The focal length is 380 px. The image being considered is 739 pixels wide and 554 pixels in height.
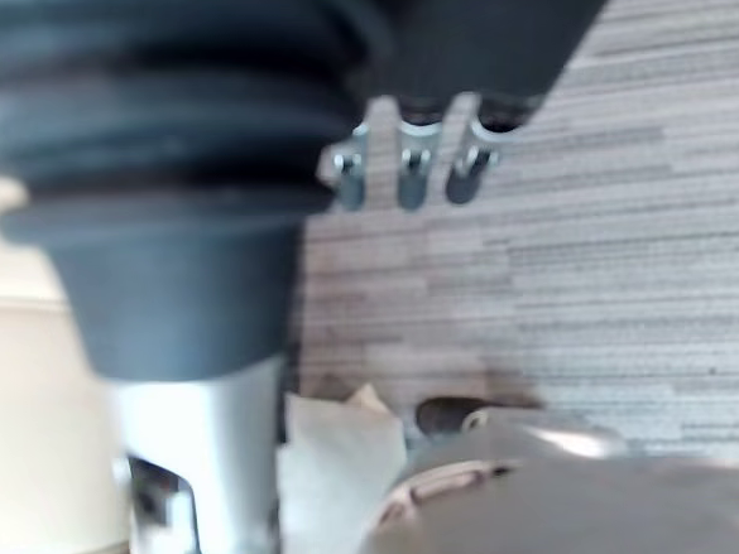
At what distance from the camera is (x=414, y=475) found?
0.156 meters

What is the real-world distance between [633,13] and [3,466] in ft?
3.506

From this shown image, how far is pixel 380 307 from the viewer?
2.047 feet

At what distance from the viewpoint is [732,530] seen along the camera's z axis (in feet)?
0.260

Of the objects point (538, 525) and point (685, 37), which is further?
point (685, 37)

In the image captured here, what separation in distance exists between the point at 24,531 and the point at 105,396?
94 mm

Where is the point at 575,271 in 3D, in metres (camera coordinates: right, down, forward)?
(0.311, -0.007, 0.595)

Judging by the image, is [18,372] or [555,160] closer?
[18,372]

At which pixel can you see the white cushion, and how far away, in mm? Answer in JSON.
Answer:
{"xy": [336, 466], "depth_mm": 345}

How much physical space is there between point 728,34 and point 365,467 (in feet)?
3.041

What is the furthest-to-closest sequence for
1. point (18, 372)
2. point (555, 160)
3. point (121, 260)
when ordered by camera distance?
point (555, 160)
point (18, 372)
point (121, 260)

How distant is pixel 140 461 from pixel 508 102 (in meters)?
0.118

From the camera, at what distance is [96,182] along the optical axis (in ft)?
0.186

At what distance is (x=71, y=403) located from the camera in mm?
264

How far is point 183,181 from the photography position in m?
0.057

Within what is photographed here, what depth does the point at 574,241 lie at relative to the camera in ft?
2.000

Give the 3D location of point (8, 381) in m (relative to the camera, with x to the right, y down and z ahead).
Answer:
(-0.262, 0.076, 0.258)

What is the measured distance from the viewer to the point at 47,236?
59 millimetres
